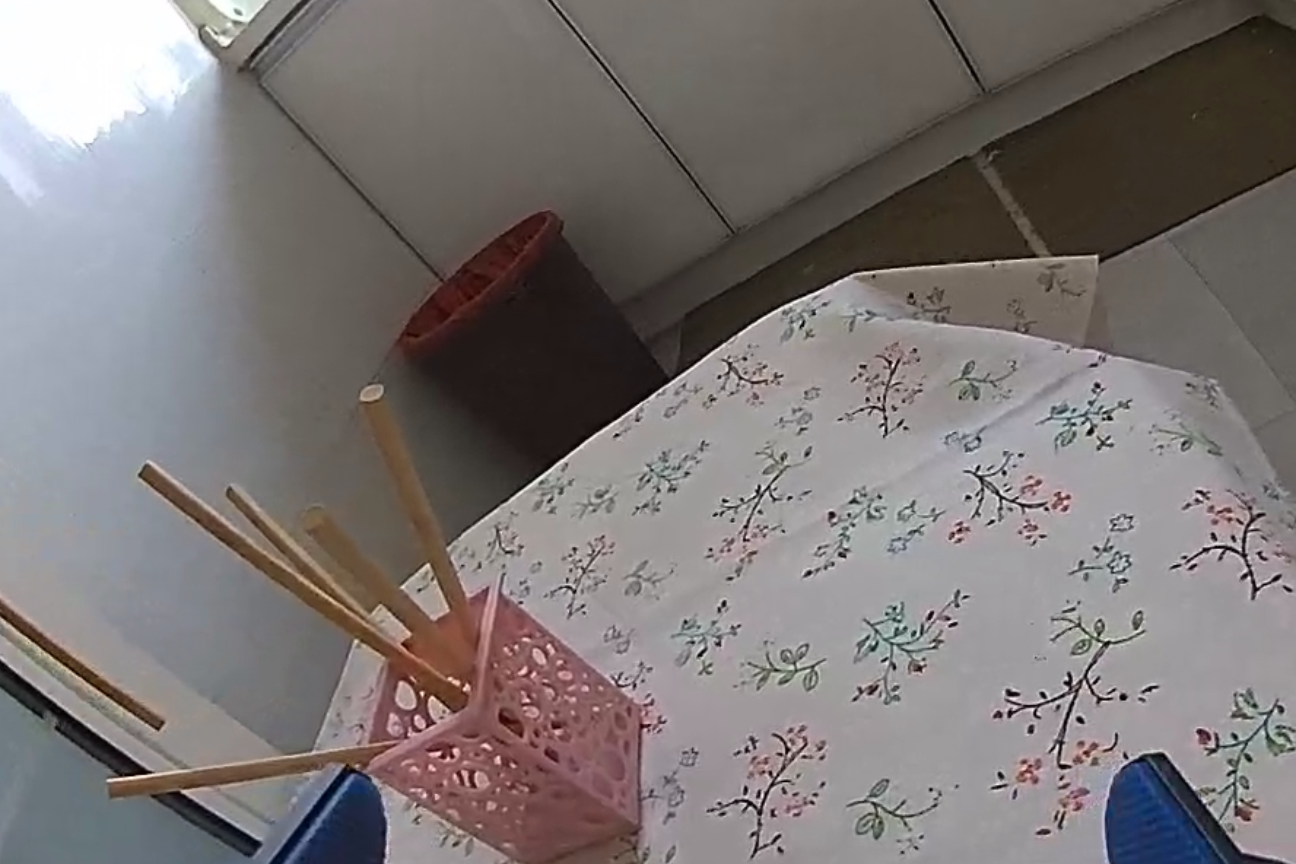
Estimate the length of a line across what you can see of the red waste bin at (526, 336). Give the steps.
Physical span ≈ 23.0 cm
Edge pixels: (457, 398), (606, 293)
Span in the image = sqrt((606 - 457)^2 + (398 - 293)^2) = 182 px
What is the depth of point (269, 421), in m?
0.88
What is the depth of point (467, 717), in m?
0.31
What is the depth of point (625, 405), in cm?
114.7
